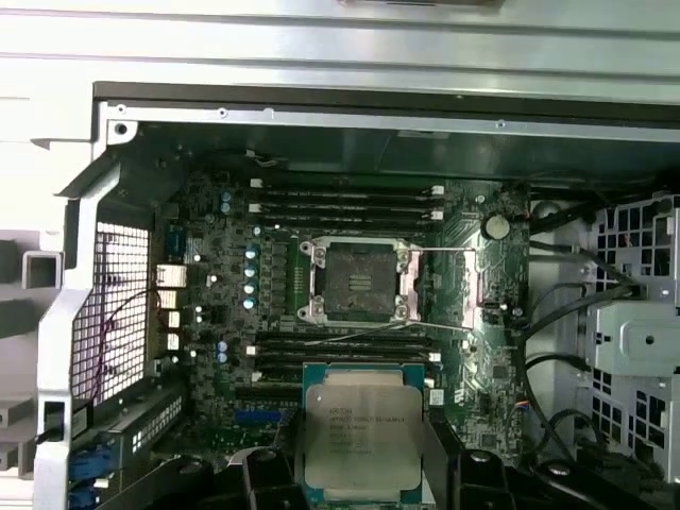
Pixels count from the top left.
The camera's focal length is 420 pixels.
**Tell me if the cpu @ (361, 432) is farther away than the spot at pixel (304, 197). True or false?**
false

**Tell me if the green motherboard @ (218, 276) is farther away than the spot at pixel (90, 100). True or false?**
true

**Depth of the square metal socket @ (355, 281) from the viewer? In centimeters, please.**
35.4 centimeters

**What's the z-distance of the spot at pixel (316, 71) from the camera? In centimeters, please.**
37.6 centimeters

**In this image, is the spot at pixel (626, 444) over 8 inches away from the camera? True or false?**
true

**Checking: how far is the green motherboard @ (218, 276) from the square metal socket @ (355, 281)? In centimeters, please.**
11.4 centimeters

